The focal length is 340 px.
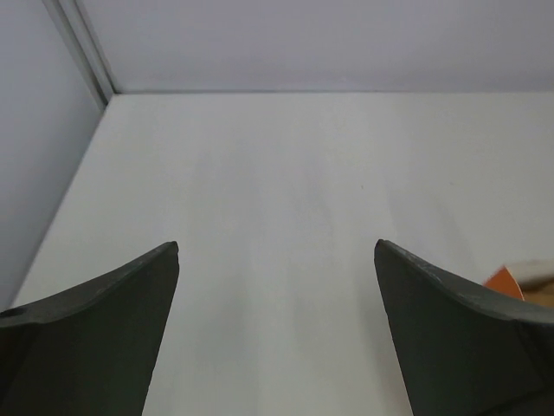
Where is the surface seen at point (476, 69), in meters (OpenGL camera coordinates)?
(0.285, 0.204, -0.485)

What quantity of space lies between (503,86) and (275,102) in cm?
34.5

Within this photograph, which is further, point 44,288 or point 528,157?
point 528,157

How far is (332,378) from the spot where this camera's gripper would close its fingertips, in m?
0.173

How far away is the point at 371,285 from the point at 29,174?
386mm

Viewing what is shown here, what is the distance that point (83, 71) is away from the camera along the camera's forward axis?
1.518 ft

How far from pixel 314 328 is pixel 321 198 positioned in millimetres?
145

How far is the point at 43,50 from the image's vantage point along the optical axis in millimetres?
394

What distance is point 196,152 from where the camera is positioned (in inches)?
16.66

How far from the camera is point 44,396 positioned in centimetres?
6.8

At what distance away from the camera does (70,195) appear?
1.257ft

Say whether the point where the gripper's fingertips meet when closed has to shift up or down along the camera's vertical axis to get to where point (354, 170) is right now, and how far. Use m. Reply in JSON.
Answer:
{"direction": "up", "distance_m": 0.066}

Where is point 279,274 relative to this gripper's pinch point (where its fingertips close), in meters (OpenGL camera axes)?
(0.001, -0.043, -0.175)

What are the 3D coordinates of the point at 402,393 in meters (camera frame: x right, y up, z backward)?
(0.096, -0.143, -0.262)

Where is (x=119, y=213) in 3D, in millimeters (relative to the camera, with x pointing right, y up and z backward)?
(-175, -3, -368)

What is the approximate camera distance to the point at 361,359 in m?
0.278

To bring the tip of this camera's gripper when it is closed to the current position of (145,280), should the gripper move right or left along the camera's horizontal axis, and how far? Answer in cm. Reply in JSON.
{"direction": "left", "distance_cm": 4.3}

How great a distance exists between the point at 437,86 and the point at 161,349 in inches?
19.87

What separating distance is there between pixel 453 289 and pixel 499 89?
21.40 inches

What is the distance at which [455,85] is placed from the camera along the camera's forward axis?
1.651 ft

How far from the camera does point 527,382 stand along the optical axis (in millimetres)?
61

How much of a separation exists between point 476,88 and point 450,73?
0.177 ft

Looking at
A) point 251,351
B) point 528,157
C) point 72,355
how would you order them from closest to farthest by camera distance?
point 72,355 < point 251,351 < point 528,157

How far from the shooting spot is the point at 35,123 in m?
0.383

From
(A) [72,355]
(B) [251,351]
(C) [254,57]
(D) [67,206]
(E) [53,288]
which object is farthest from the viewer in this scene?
(C) [254,57]

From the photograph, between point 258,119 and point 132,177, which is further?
point 258,119

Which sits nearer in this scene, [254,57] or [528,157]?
[528,157]
